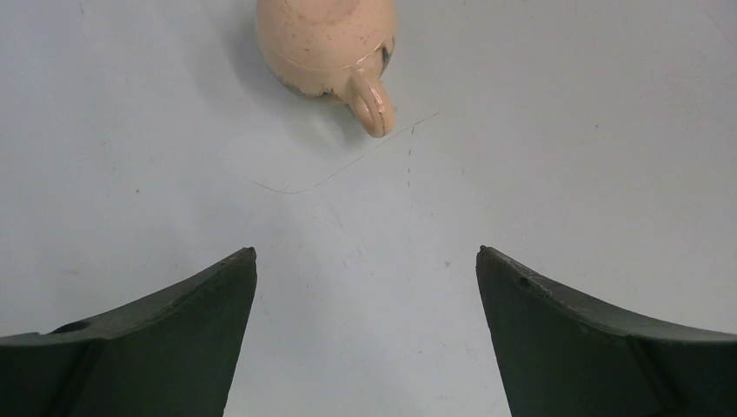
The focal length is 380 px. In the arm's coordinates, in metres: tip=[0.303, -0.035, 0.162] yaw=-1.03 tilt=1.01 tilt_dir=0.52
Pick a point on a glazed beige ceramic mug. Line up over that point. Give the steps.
Glazed beige ceramic mug: at (326, 38)
Where the gripper would land: (364, 259)
Gap right in the picture ≈ -0.024 m
Gap up in the picture ≈ 0.137 m
Picture right, in the arm's axes = (cos(yaw), sin(yaw)) = (cos(-1.03), sin(-1.03)) = (0.515, -0.857)
Picture up, in the arm's axes = (-sin(yaw), cos(yaw)) = (0.857, 0.515)
Move = gap right × picture right + gap up × picture up = -0.024 × (0.515, -0.857) + 0.137 × (0.857, 0.515) = (0.105, 0.091) m
Goal = tip + move = (0.303, -0.035) + (0.105, 0.091) = (0.408, 0.056) m
Length of the move = √(0.105² + 0.091²) = 0.139 m
Lined up before the move (within 0.02 m)? 0.139 ≥ 0.02, so no
